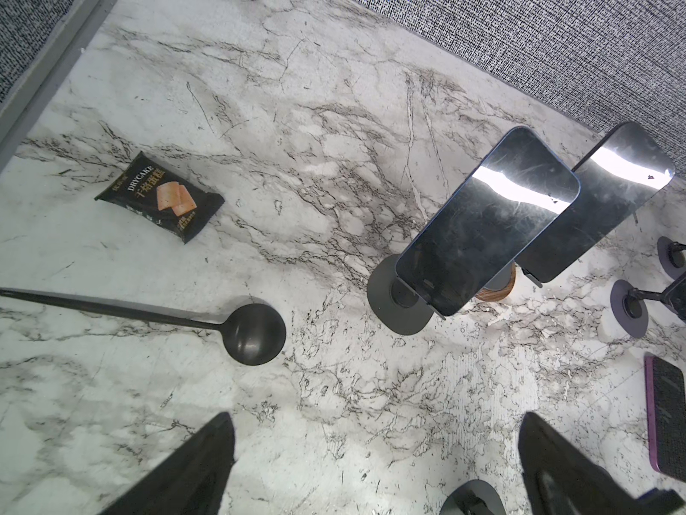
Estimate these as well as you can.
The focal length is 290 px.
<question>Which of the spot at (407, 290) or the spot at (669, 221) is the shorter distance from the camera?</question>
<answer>The spot at (407, 290).</answer>
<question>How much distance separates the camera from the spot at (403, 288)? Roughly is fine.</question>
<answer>31 cm.</answer>
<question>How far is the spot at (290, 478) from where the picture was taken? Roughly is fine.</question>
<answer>24 cm.</answer>
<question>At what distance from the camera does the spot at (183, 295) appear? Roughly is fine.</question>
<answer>26 cm.</answer>
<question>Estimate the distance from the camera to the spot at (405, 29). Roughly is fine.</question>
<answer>44 cm.</answer>
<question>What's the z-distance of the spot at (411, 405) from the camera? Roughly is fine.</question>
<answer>28 cm.</answer>
